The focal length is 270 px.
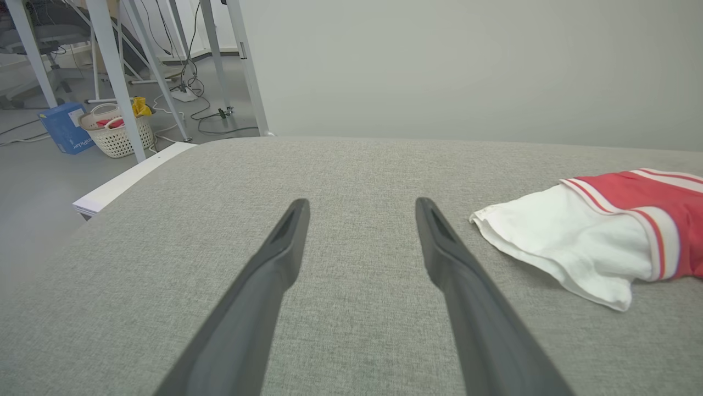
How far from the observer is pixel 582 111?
1.683 ft

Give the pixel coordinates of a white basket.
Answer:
(118,132)

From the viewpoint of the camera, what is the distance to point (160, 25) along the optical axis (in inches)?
81.60

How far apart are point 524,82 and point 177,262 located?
0.618 m

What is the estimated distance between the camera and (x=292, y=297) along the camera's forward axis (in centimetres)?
18.8

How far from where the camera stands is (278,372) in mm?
153

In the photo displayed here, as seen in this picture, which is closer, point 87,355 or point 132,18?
point 87,355

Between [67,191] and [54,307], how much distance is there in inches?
45.56

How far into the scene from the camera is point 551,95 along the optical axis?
1.672 feet

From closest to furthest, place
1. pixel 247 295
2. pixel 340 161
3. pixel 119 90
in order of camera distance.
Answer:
pixel 247 295 → pixel 340 161 → pixel 119 90

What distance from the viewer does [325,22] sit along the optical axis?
1.689 ft

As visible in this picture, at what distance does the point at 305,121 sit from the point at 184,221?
447 mm

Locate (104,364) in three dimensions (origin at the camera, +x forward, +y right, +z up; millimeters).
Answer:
(160, -156, -111)

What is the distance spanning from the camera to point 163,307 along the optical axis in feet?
0.618

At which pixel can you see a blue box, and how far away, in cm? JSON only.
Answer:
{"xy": [63, 130], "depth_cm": 113.2}

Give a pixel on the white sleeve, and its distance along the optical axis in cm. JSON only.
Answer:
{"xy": [566, 247], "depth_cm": 18.3}

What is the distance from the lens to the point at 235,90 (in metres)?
1.868

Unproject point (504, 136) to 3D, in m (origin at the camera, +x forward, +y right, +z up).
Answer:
(0.575, 0.333, 0.115)

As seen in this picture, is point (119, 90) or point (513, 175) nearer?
point (513, 175)

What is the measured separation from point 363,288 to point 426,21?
491 millimetres
